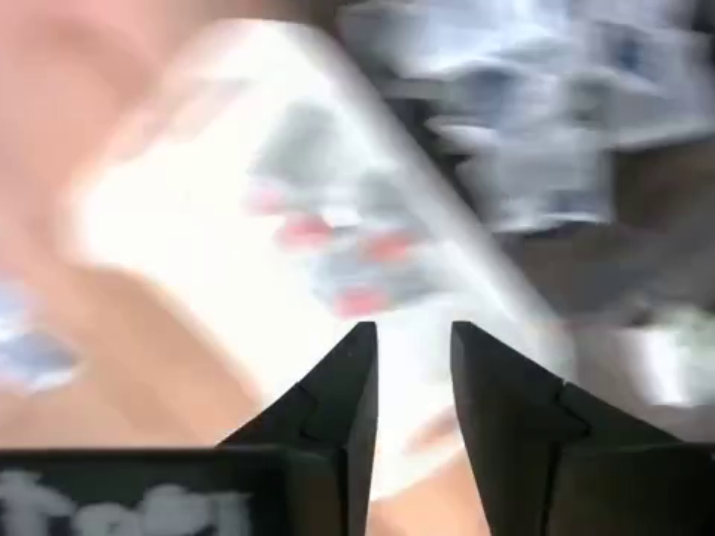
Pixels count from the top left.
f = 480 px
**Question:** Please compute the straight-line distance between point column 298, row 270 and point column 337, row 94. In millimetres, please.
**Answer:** Around 102 mm

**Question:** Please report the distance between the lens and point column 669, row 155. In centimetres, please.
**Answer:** Around 23.0 cm

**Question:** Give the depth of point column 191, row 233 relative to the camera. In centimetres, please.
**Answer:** Around 30.5 cm

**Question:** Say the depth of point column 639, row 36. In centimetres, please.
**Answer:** Around 20.0 cm

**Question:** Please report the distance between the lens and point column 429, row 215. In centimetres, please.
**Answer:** Around 26.4 cm

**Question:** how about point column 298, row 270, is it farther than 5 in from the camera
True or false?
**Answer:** True

